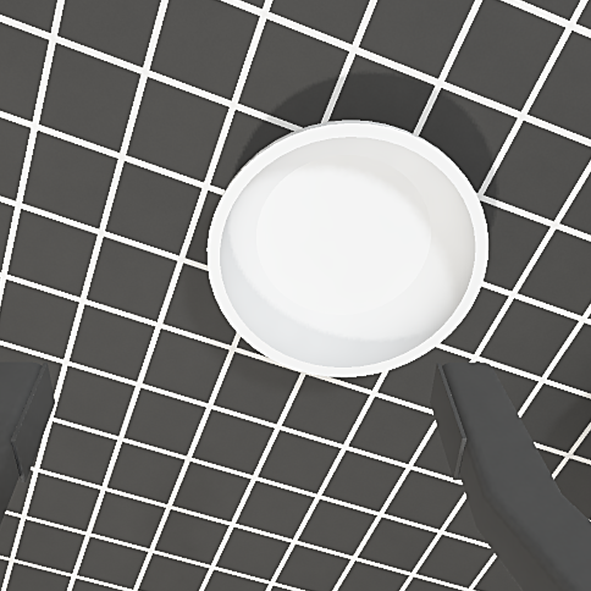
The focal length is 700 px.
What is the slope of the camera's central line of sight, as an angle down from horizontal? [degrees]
61 degrees.
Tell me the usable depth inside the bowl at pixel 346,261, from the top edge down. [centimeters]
2 cm.
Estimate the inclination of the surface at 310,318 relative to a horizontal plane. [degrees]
35 degrees.
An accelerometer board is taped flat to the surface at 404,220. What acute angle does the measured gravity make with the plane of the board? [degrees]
90 degrees.
